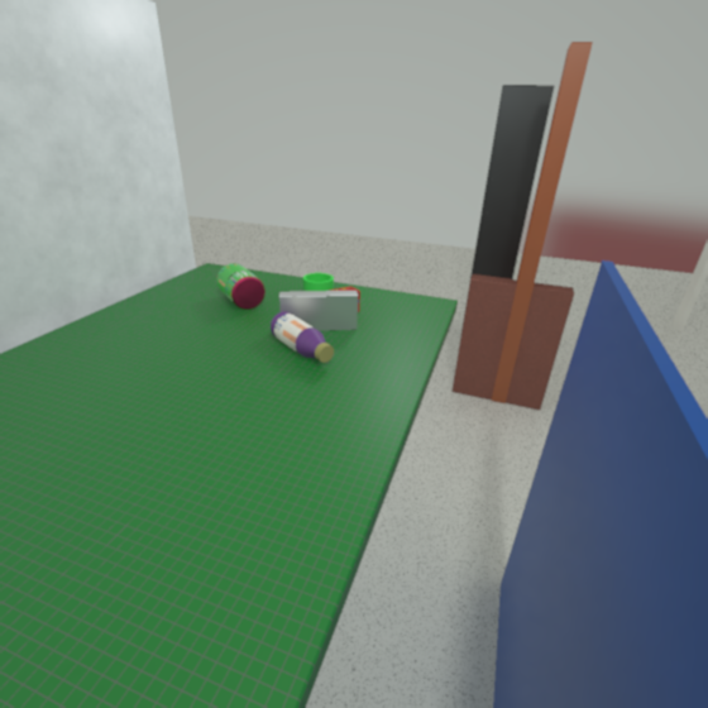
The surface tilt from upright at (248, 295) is 0 degrees.
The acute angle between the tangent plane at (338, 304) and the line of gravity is 0 degrees.
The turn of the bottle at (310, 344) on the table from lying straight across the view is 51 degrees.
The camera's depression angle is 29 degrees.
